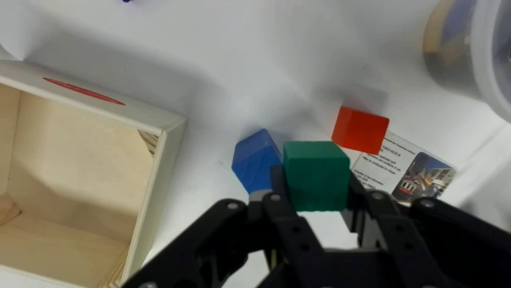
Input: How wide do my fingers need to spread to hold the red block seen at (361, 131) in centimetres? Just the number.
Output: 3.9
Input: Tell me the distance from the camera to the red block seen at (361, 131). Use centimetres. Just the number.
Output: 21.4
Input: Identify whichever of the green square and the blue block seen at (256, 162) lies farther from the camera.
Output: blue block
